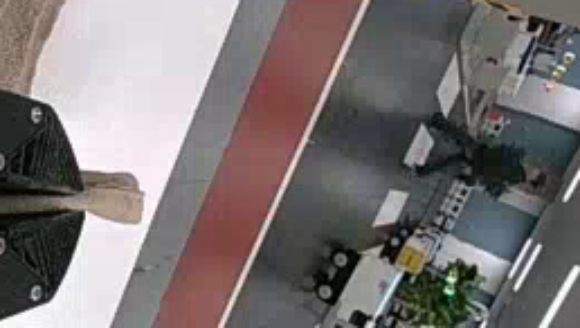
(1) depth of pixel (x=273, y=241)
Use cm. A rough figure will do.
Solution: about 330 cm
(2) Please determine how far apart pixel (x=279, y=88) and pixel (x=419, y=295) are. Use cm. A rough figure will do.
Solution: about 695 cm
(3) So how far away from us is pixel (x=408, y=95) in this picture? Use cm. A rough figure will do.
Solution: about 512 cm
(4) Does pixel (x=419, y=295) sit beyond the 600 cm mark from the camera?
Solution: yes
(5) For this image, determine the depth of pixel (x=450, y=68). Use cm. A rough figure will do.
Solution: about 675 cm
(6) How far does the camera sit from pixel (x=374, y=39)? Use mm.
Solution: about 3397 mm
